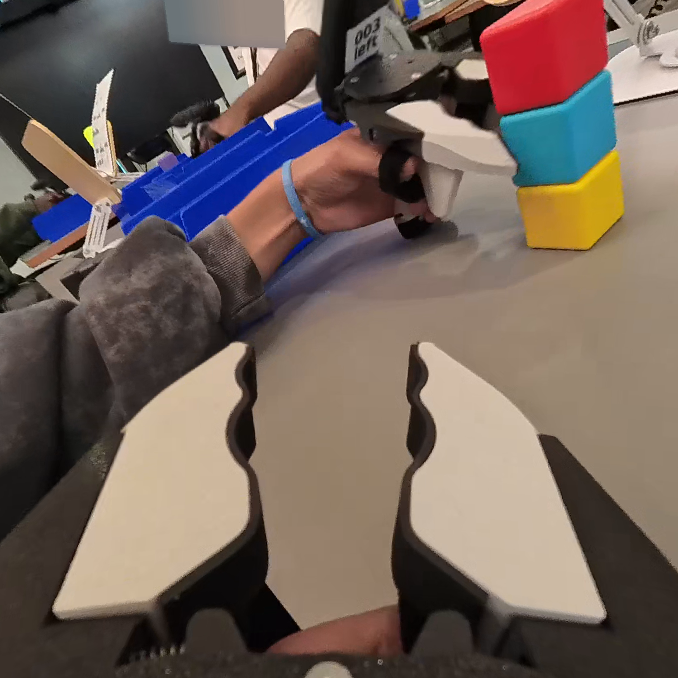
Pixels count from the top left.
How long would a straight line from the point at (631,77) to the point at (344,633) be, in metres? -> 0.547
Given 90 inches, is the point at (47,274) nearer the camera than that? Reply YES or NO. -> YES.
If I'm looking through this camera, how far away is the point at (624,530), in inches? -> 2.8
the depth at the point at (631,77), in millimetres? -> 461
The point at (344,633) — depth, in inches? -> 5.2
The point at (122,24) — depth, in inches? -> 141.7
